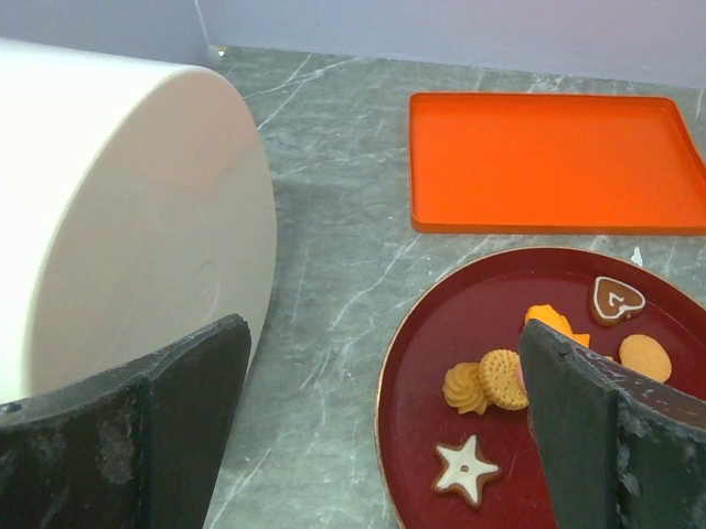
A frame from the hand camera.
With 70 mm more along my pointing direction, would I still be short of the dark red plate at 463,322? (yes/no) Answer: Yes
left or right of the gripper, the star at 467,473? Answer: Right
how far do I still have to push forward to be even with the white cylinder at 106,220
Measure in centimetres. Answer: ~4.7 cm
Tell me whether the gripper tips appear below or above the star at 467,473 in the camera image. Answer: Above
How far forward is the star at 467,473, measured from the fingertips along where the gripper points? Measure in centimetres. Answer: ~1.7 cm
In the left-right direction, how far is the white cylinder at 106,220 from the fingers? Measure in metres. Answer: Left: 0.109 m
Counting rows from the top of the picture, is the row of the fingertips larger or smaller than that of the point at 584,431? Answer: Smaller
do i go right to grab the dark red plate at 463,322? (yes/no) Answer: Yes
